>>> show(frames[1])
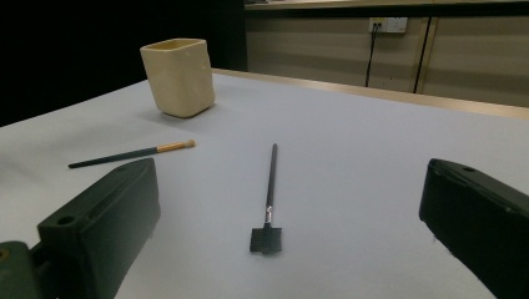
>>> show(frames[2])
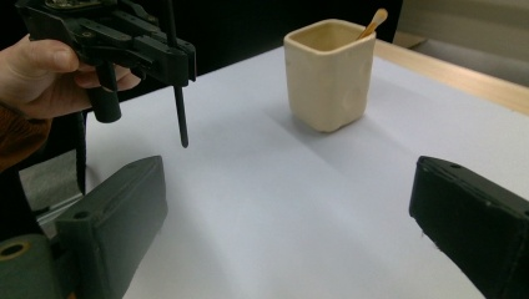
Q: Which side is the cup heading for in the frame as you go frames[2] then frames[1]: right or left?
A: Left
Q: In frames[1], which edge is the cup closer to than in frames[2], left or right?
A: Left
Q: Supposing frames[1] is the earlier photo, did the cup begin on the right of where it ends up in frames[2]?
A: No
